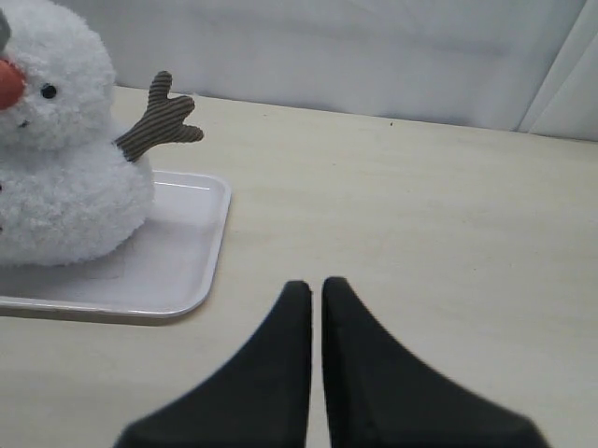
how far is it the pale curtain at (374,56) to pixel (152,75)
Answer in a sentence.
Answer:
The vector from the pale curtain at (374,56) to pixel (152,75) has a length of 32.2 centimetres.
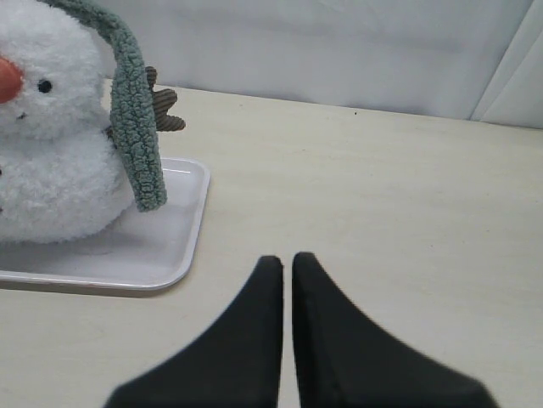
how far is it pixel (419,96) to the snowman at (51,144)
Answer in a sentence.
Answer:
The vector from pixel (419,96) to the snowman at (51,144) has a length of 58.2 centimetres.
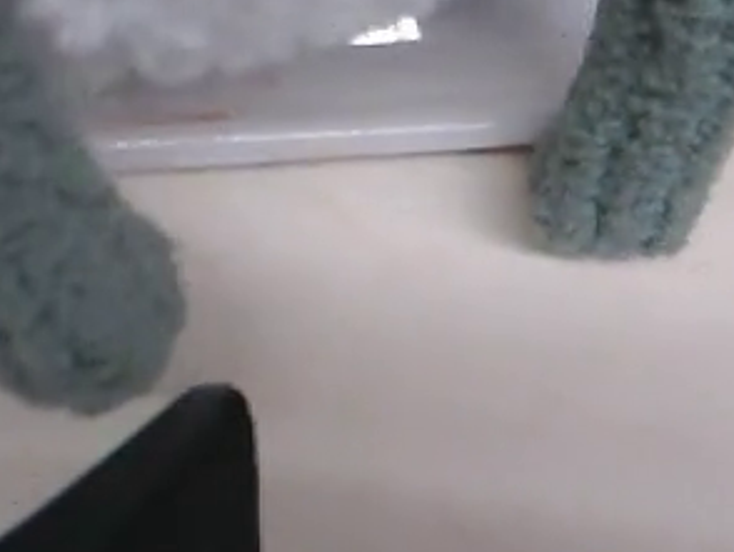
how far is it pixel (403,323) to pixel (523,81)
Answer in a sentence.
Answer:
The vector from pixel (403,323) to pixel (523,81) has a length of 5.4 centimetres.
